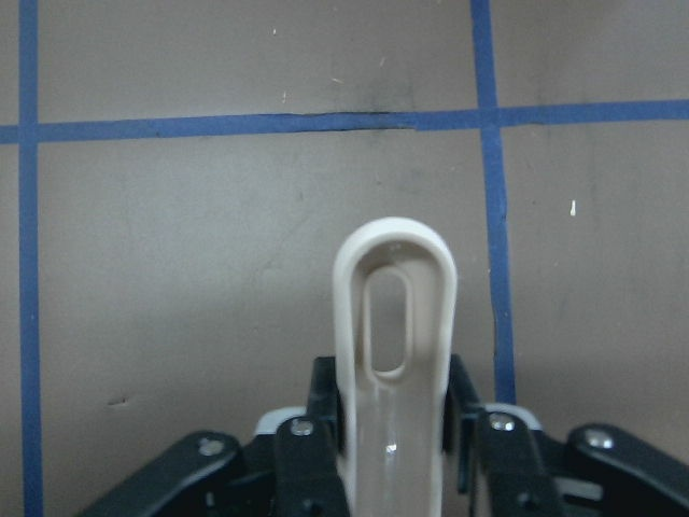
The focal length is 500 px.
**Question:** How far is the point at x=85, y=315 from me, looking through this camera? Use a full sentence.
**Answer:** The depth of the point at x=85, y=315 is 25.4 cm.

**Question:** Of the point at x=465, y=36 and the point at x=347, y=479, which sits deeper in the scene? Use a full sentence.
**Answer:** Between the point at x=465, y=36 and the point at x=347, y=479, the one lying at greater depth is the point at x=465, y=36.

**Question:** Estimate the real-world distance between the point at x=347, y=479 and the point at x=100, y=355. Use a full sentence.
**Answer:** The Euclidean distance from the point at x=347, y=479 to the point at x=100, y=355 measures 16.6 cm.

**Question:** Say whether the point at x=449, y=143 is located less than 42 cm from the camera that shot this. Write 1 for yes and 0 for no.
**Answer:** 1

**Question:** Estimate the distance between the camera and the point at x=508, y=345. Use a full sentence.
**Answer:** The point at x=508, y=345 sits 25.0 cm from the camera.

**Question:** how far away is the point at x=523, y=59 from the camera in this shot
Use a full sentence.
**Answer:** The camera sees the point at x=523, y=59 at a depth of 25.6 cm.

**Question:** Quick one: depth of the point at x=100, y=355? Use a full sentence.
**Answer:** In this image, the depth of the point at x=100, y=355 is roughly 25.3 cm.

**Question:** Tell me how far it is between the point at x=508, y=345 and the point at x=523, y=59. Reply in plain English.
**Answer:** Straight-line distance, the point at x=508, y=345 to the point at x=523, y=59: 14.5 cm.

